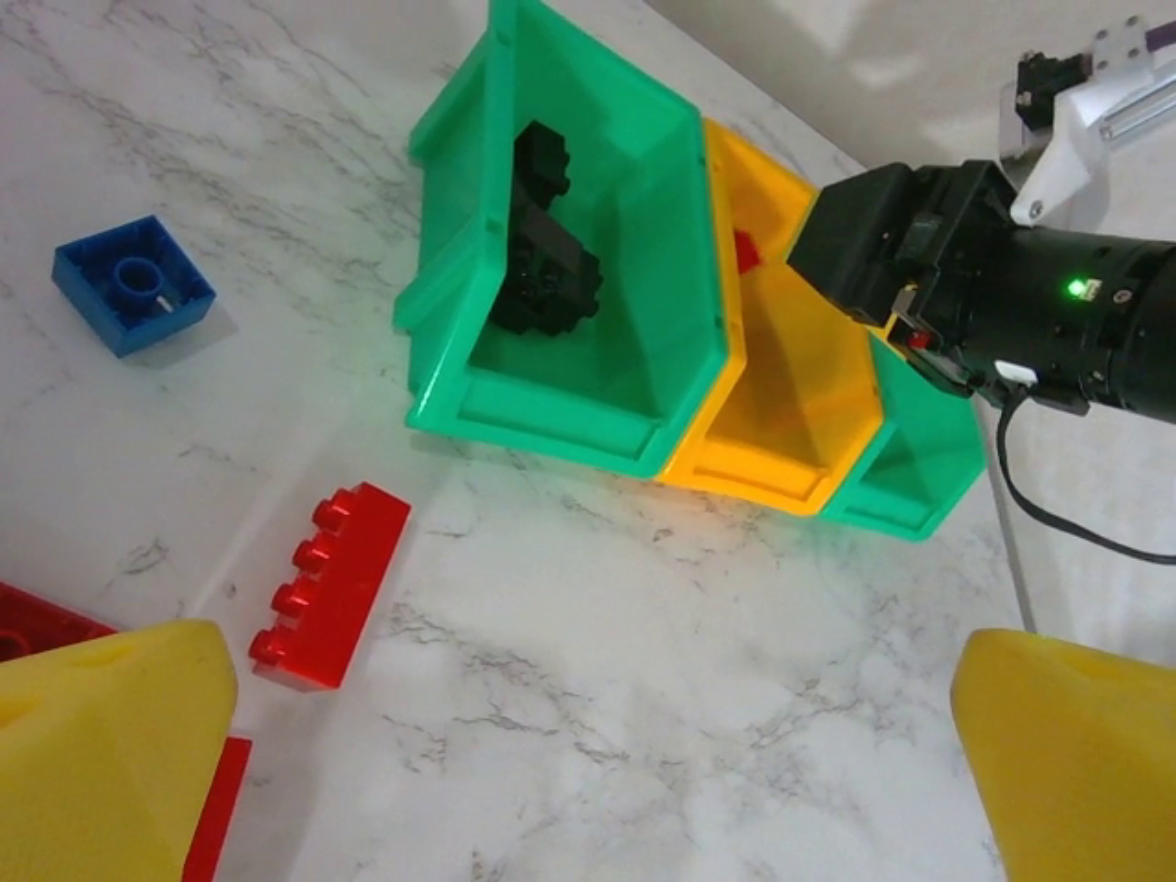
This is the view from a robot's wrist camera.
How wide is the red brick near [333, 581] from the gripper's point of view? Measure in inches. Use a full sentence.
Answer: The span of the red brick near [333, 581] from edge to edge is 1.0 in.
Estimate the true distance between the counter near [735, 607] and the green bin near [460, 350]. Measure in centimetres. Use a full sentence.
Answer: The green bin near [460, 350] lies at a distance from the counter near [735, 607] of about 21.5 cm.
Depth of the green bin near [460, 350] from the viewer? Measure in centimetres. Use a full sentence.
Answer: The depth of the green bin near [460, 350] is 25.0 cm.
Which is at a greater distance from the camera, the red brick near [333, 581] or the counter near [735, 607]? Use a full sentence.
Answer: Of the red brick near [333, 581] and the counter near [735, 607], the one with the larger depth is the counter.
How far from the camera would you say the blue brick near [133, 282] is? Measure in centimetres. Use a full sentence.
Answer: The z-distance from the camera to the blue brick near [133, 282] is 22.7 cm.
